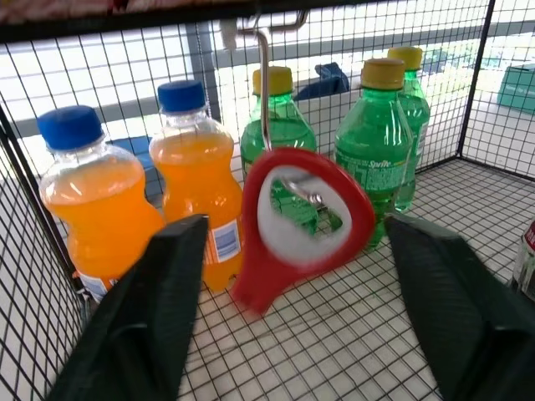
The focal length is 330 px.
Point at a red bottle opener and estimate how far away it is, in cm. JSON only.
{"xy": [282, 255], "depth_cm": 12.6}
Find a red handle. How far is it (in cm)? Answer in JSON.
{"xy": [266, 275], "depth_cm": 13.2}
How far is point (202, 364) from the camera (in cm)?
22.0
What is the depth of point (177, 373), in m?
0.073
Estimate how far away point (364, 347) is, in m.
0.226
